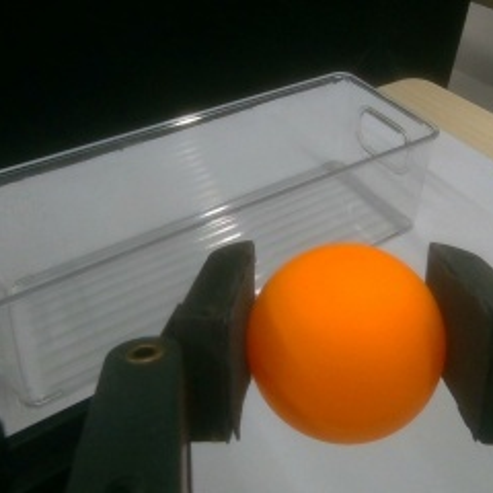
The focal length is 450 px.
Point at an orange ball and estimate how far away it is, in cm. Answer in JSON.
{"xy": [346, 329], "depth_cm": 7.4}
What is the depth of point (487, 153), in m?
0.41
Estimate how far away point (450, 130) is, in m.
0.43
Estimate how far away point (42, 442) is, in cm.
6.1
